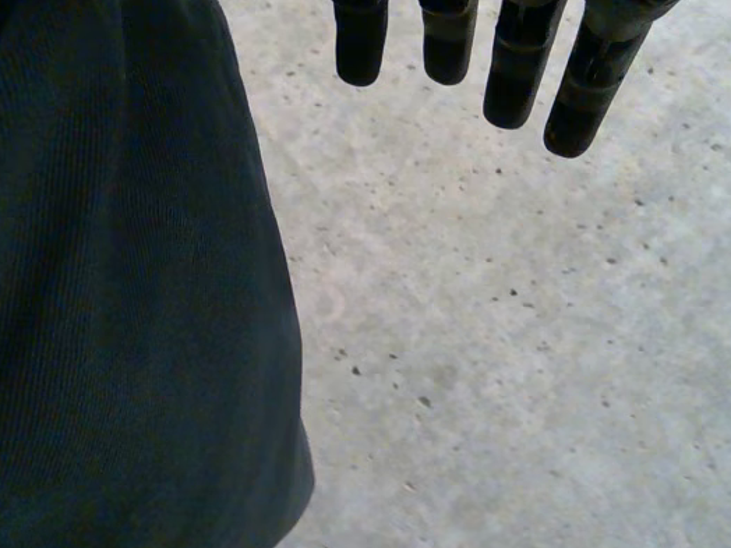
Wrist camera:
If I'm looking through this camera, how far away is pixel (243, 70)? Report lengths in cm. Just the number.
62.7
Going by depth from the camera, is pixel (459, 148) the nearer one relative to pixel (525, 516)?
No.
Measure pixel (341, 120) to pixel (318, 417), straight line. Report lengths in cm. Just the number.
32.2
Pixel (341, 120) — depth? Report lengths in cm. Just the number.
61.4
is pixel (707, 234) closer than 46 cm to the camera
No.
